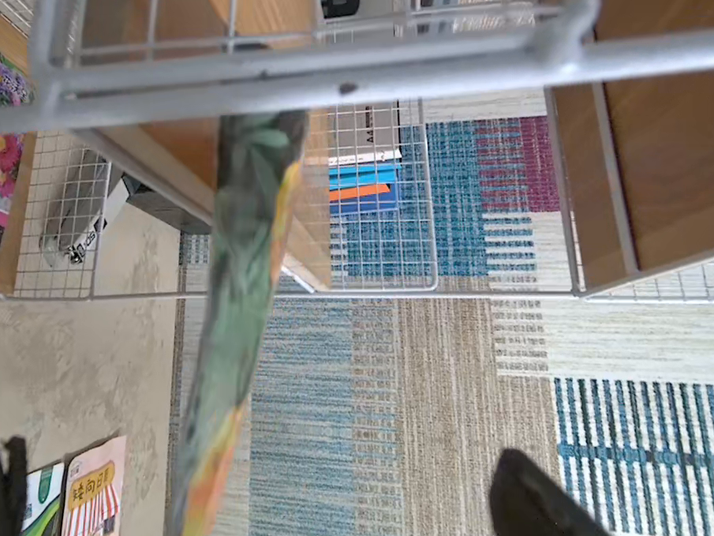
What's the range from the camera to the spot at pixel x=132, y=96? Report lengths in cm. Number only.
7.5

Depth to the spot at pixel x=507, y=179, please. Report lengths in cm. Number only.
79.5

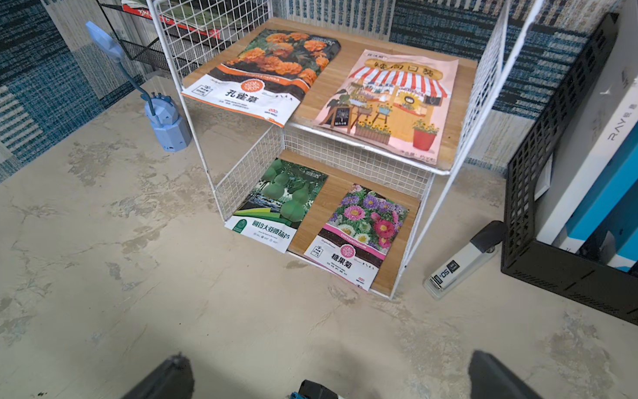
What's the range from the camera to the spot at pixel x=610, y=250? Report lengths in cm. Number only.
38.9

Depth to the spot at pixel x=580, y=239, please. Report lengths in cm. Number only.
38.9

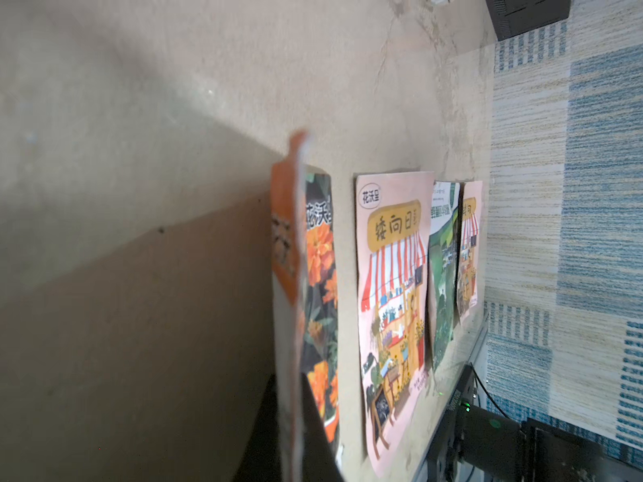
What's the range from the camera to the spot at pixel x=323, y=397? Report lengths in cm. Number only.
10.9

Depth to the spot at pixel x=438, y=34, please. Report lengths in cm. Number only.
24.7

